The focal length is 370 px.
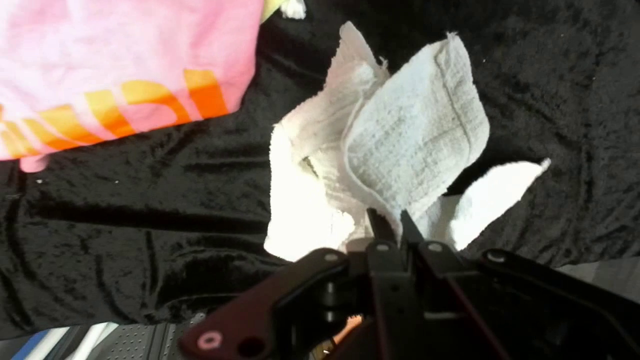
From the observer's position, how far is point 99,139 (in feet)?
0.810

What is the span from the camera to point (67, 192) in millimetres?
363

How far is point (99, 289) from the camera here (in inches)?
17.36

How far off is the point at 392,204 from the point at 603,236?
34.0 centimetres

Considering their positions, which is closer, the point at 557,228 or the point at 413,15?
the point at 413,15

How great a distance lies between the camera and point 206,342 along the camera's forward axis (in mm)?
84

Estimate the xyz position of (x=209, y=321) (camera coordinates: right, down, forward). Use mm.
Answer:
(-28, 34, 91)

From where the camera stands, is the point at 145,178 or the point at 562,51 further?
the point at 145,178

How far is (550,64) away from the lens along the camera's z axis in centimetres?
28.7

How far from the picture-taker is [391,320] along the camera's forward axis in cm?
8.4

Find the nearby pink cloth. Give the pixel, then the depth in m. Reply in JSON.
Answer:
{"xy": [150, 47], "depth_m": 0.212}

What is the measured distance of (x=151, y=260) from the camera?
41.2 cm

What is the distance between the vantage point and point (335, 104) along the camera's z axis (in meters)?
0.181

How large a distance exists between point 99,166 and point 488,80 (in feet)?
1.161

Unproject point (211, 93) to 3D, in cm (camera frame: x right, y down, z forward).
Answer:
(-7.4, -6.0, 24.7)

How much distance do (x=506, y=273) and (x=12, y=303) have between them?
0.573 metres

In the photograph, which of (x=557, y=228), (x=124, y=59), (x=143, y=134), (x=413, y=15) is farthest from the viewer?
(x=557, y=228)

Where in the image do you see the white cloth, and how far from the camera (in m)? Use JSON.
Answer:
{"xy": [415, 135], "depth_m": 0.180}

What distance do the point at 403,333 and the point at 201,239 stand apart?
0.344 metres
